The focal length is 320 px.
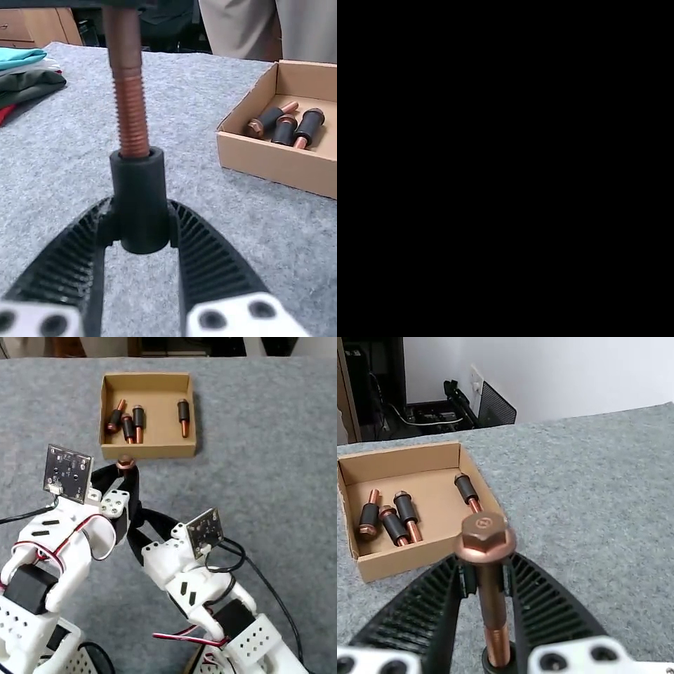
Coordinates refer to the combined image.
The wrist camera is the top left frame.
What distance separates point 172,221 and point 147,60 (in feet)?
1.459

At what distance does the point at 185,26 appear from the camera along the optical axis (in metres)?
1.653

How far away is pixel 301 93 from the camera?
1.183 ft

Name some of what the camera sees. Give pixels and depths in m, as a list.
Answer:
- black sleeve [139,199]: 0.115 m

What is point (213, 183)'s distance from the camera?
0.928 feet

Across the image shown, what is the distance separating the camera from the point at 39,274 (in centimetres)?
8.9

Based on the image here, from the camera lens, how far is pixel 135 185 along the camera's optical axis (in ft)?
0.369

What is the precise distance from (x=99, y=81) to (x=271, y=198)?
1.101 ft

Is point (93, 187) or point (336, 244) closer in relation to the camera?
point (336, 244)

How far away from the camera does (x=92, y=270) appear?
0.093m

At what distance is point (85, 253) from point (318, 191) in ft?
0.687

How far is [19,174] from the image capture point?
347mm

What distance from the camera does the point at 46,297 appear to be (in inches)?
3.25

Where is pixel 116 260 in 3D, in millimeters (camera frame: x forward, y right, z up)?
(243, -39, -70)

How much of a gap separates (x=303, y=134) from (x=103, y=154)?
0.658 ft

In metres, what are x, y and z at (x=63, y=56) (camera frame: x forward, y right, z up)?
(0.605, -0.200, 0.214)

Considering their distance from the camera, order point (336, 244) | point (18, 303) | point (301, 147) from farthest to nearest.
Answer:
point (301, 147) → point (336, 244) → point (18, 303)

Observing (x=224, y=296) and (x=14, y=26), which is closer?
(x=224, y=296)
